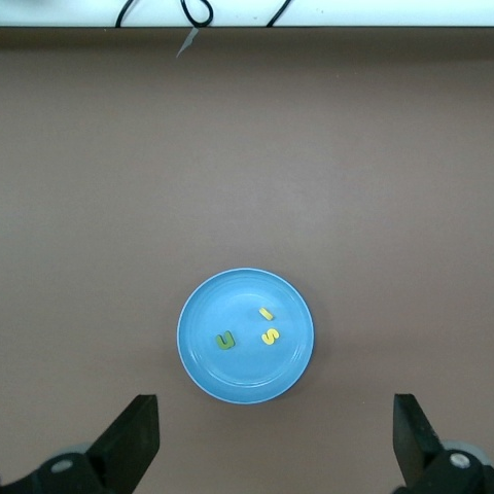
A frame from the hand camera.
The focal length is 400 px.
For my lab report, what is the width of the blue plate near (250,373)? Use mm. No need to be exact. Answer in JSON. -> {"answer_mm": 198}
